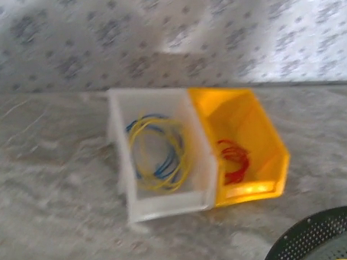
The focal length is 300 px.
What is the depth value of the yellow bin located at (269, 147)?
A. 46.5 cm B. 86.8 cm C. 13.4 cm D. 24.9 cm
A
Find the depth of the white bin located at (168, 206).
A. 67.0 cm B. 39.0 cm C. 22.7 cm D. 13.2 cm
B
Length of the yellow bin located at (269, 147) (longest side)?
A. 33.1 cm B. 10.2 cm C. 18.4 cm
C
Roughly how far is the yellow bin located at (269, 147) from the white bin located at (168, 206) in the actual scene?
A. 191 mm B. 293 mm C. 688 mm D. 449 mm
A
